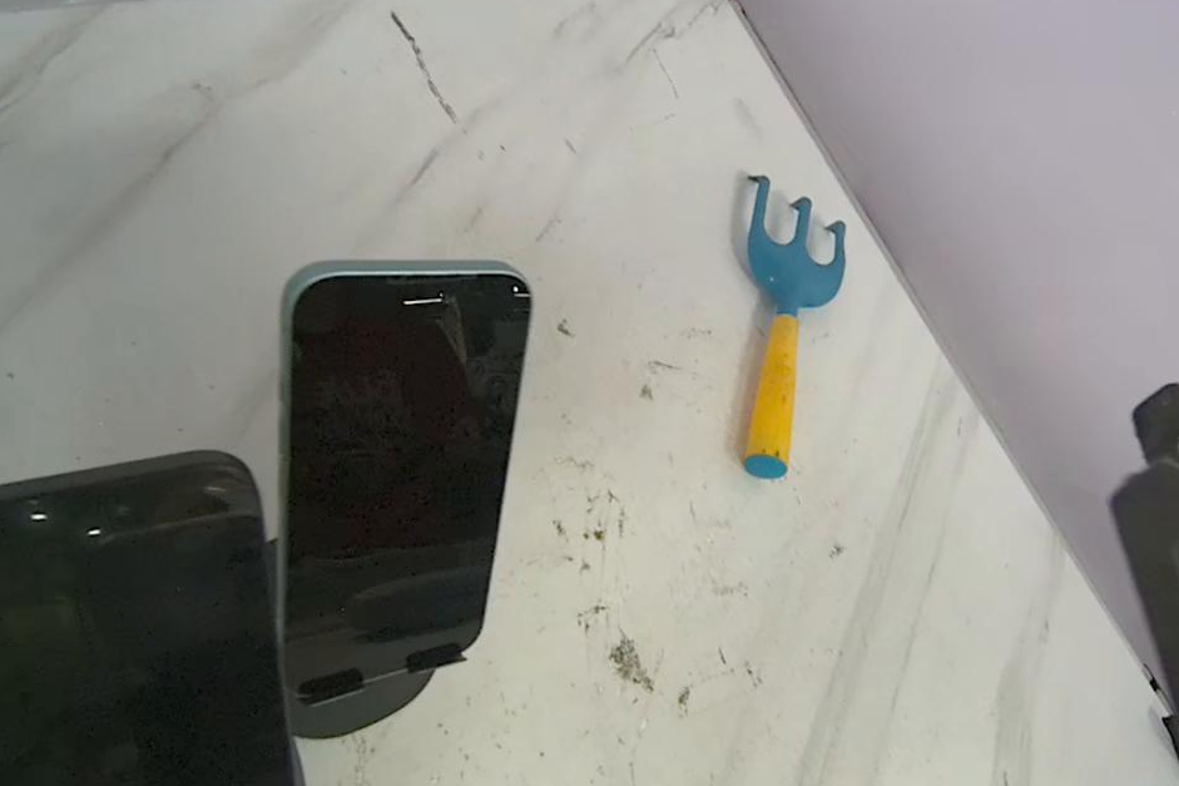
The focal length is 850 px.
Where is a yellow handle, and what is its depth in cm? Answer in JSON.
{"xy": [771, 418], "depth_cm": 49.2}
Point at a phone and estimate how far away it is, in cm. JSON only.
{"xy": [78, 601], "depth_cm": 19.1}
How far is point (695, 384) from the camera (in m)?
0.50
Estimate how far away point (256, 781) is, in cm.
24.1
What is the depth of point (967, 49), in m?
0.62
